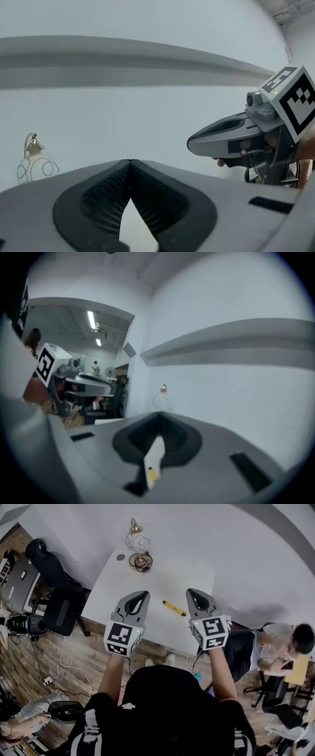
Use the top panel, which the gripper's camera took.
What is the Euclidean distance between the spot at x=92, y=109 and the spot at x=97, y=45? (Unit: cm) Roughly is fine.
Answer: Approximately 27 centimeters.
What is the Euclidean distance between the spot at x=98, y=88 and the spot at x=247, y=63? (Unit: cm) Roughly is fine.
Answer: Approximately 108 centimeters.
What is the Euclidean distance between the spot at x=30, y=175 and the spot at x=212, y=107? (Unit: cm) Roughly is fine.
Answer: Approximately 99 centimeters.
